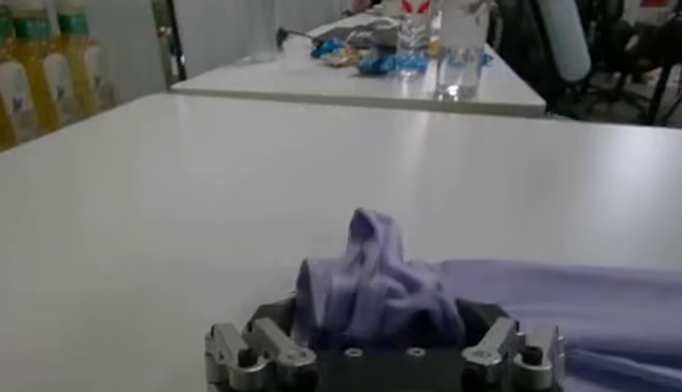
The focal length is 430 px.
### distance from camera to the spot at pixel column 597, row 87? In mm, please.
3129 mm

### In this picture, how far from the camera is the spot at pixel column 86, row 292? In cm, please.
24.6 cm

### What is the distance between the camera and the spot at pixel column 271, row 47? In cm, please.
91.8 cm

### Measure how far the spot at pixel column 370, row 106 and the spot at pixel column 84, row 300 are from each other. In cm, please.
47.4 cm

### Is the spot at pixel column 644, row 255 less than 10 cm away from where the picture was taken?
nope

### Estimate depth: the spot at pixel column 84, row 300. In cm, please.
24.0 cm

